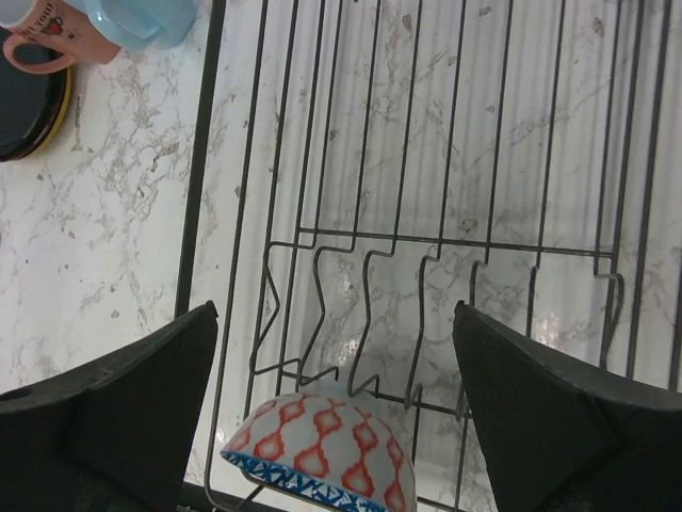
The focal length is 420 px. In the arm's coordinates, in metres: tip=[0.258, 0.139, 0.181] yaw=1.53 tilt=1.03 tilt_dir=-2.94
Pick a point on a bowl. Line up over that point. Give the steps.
Bowl: pixel (321, 447)
Where the gripper would land: (420, 311)
Gap right in the image ≈ -0.027 m
Gap up in the image ≈ -0.063 m
Image right, in the arm's axes = (cos(yaw), sin(yaw)) = (cos(1.53), sin(1.53)) = (0.041, 0.999)
Image up, in the arm's axes = (-sin(yaw), cos(yaw)) = (-0.999, 0.041)
Move = gap right × image right + gap up × image up = -0.027 × (0.041, 0.999) + (-0.063) × (-0.999, 0.041) = (0.062, -0.030) m
New position = tip + move = (0.258, 0.139) + (0.062, -0.030) = (0.320, 0.109) m
Distance to move = √(0.062² + (-0.030)²) = 0.069 m
Already lined up (within 0.02 m)? 0.069 ≥ 0.02, so no
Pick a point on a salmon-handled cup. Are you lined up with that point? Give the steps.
Salmon-handled cup: pixel (50, 24)
Where the gripper would land: (420, 311)
Gap right in the image ≈ -0.292 m
Gap up in the image ≈ 0.245 m
Image right, in the arm's axes = (cos(yaw), sin(yaw)) = (cos(1.53), sin(1.53)) = (0.041, 0.999)
Image up, in the arm's axes = (-sin(yaw), cos(yaw)) = (-0.999, 0.041)
Move = gap right × image right + gap up × image up = -0.292 × (0.041, 0.999) + 0.245 × (-0.999, 0.041) = (-0.257, -0.282) m
New position = tip + move = (0.258, 0.139) + (-0.257, -0.282) = (0.001, -0.143) m
Distance to move = √((-0.257)² + (-0.282)²) = 0.382 m
Lined up (within 0.02 m)? 0.382 ≥ 0.02, so no
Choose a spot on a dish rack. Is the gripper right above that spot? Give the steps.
Dish rack: pixel (474, 152)
Where the gripper would land: (420, 311)
Gap right in the image ≈ 0.043 m
Gap up in the image ≈ 0.110 m
Image right, in the arm's axes = (cos(yaw), sin(yaw)) = (cos(1.53), sin(1.53)) = (0.041, 0.999)
Image up, in the arm's axes = (-sin(yaw), cos(yaw)) = (-0.999, 0.041)
Move = gap right × image right + gap up × image up = 0.043 × (0.041, 0.999) + 0.110 × (-0.999, 0.041) = (-0.108, 0.047) m
New position = tip + move = (0.258, 0.139) + (-0.108, 0.047) = (0.150, 0.186) m
Distance to move = √((-0.108)² + 0.047²) = 0.118 m
Lined up (within 0.02 m)? 0.118 ≥ 0.02, so no
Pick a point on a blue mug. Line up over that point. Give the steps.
Blue mug: pixel (133, 24)
Where the gripper would land: (420, 311)
Gap right in the image ≈ -0.202 m
Gap up in the image ≈ 0.225 m
Image right, in the arm's axes = (cos(yaw), sin(yaw)) = (cos(1.53), sin(1.53)) = (0.041, 0.999)
Image up, in the arm's axes = (-sin(yaw), cos(yaw)) = (-0.999, 0.041)
Move = gap right × image right + gap up × image up = -0.202 × (0.041, 0.999) + 0.225 × (-0.999, 0.041) = (-0.233, -0.193) m
New position = tip + move = (0.258, 0.139) + (-0.233, -0.193) = (0.025, -0.054) m
Distance to move = √((-0.233)² + (-0.193)²) = 0.303 m
Already lined up (within 0.02 m)? 0.303 ≥ 0.02, so no
